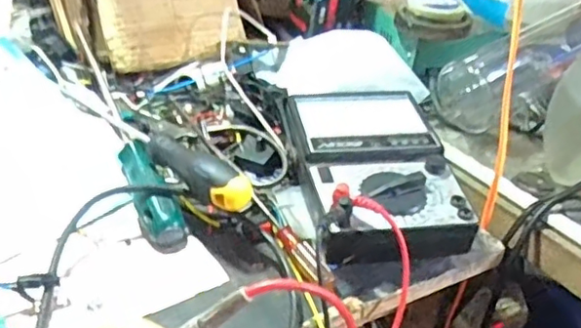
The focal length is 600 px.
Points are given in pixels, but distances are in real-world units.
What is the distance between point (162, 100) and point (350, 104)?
172 mm

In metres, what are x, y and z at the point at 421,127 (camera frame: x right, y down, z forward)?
(0.107, -0.030, 0.488)

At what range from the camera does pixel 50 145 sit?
0.467m

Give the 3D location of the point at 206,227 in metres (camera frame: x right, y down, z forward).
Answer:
(-0.061, 0.046, 0.434)

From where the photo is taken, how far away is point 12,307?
14.12 inches

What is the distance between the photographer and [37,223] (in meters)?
0.426

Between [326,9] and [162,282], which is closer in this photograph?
[162,282]

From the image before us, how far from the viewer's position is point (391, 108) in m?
0.509

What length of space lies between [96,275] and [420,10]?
1.239 ft

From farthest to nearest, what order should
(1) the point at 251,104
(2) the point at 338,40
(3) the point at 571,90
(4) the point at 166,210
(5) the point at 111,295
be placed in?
(2) the point at 338,40, (1) the point at 251,104, (3) the point at 571,90, (4) the point at 166,210, (5) the point at 111,295

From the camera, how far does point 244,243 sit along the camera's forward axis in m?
0.427

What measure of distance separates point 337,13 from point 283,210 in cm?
29.0

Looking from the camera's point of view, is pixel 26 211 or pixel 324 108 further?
pixel 324 108

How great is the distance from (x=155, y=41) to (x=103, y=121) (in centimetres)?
12.5

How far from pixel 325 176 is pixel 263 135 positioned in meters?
0.096

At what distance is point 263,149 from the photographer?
49.8 cm

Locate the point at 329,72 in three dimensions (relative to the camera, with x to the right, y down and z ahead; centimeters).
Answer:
(3.9, -9.2, 60.2)

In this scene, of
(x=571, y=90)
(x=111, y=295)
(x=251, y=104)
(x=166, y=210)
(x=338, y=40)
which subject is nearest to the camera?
(x=111, y=295)

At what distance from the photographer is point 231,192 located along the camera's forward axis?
1.273ft

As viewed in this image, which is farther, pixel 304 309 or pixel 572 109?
pixel 572 109

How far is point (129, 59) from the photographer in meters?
0.562

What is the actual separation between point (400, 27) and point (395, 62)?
3.9 cm

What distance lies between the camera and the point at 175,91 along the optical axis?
0.561 metres
